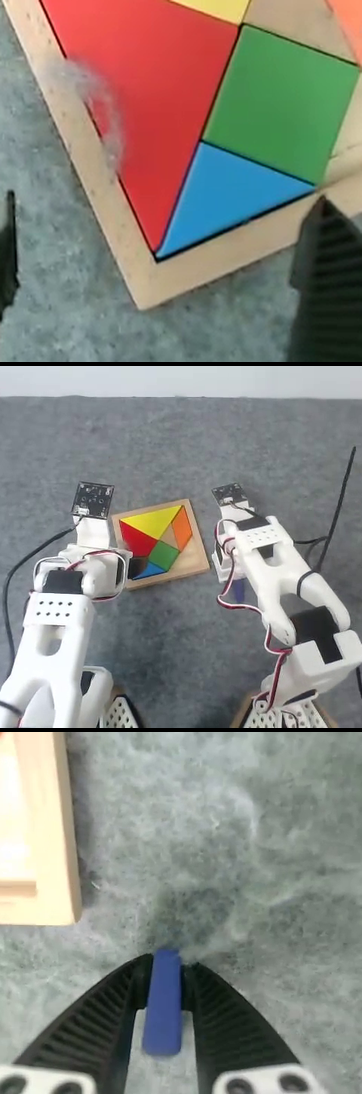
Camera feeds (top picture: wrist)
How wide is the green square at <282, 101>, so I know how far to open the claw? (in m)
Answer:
Best guess: 0.034 m.
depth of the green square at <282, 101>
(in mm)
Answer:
That's 176 mm.
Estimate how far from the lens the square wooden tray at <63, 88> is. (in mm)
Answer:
It's about 178 mm away.
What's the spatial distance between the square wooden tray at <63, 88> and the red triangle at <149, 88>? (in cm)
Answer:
They're about 2.4 cm apart.
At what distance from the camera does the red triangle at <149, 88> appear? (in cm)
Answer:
Roughly 17.7 cm.
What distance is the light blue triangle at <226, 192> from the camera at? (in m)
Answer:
0.174 m or so.
